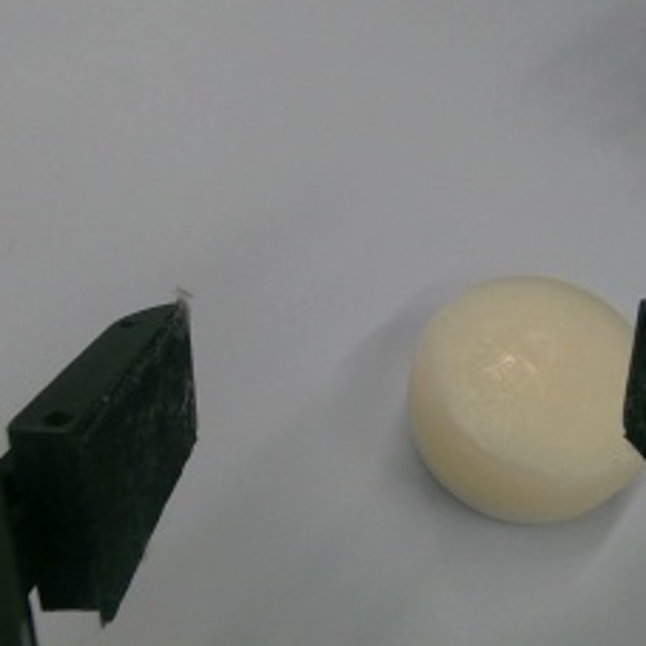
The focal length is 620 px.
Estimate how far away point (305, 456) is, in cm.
18.1
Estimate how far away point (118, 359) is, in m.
0.08
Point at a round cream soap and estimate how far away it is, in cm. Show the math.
Position in the image: (525, 396)
Edge pixels: (512, 277), (533, 521)
Size in the image = √((533 − 512)² + (521 − 277)²) = 245 px
Physical size ≈ 6.6 cm
Depth = focal length × physical size / size in the image = 620 × 6.6 / 245 = 16.7 cm
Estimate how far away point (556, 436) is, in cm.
15.0
